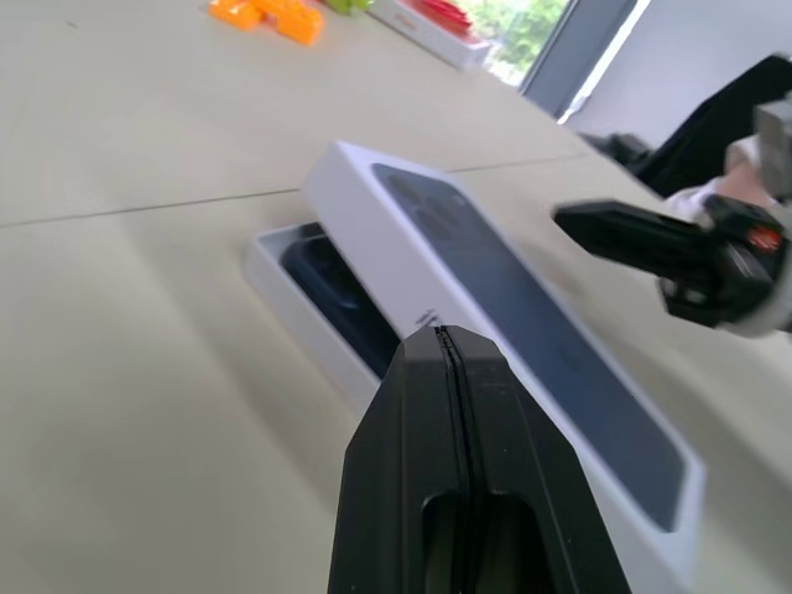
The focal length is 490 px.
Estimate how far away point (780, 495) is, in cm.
25.6
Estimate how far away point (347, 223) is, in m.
0.163
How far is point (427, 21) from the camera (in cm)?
54.2
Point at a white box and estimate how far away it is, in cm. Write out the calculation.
Location: (427, 275)
Endpoints: (329, 148), (695, 558)
Span in pixels = √((695 - 329)² + (558 - 148)²) = 550 px
Physical span ≈ 16.5 cm
Depth = focal length · physical span / span in pixels = 490 · 16.5 / 550 = 14.7 cm
